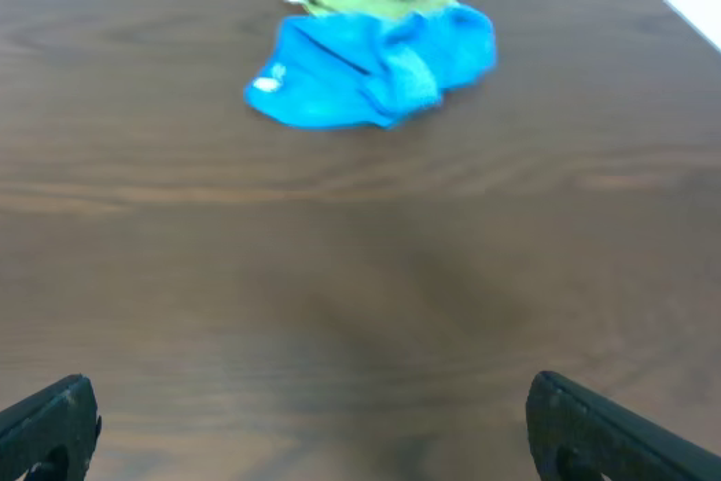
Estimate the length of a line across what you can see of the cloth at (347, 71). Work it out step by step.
Real size ≈ 23.9 cm
Edge pixels: (256, 78), (495, 60)
Size in pixels = √((495 − 256)² + (78 − 60)²) = 240 px
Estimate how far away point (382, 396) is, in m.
0.27
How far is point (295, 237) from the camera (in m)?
0.34
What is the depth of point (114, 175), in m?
0.36
